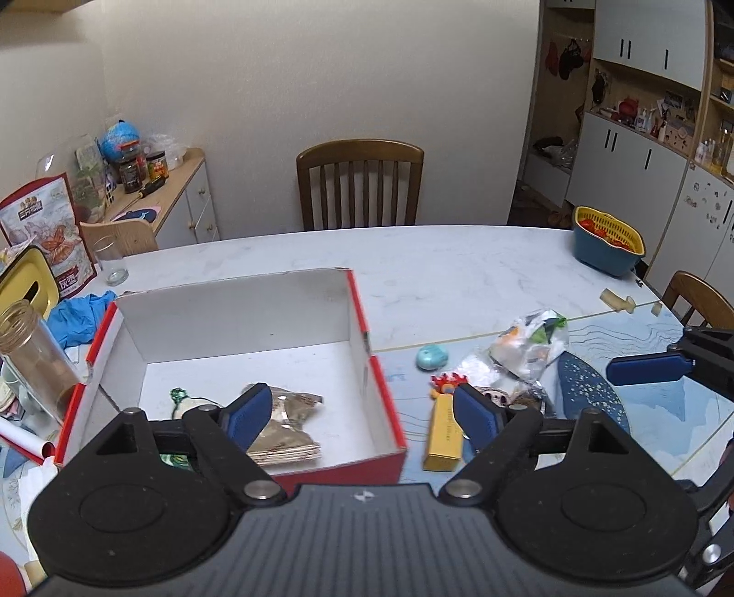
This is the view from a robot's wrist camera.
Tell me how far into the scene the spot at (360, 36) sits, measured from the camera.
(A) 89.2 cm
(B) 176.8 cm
A
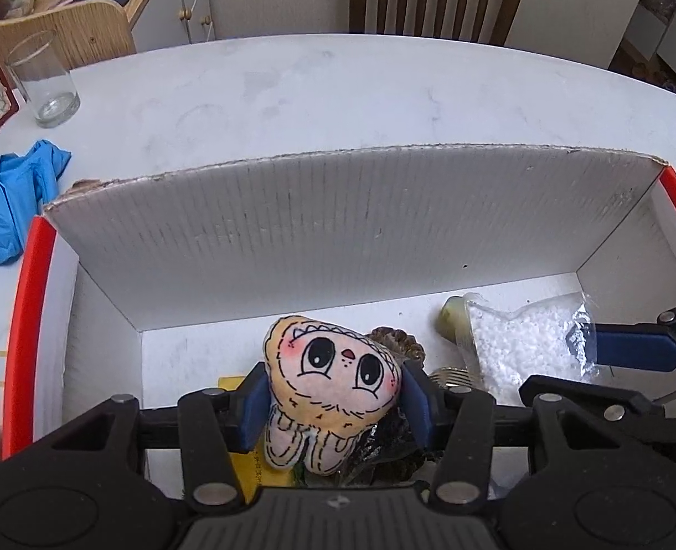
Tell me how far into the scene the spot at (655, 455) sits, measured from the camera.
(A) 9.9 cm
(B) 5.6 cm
B
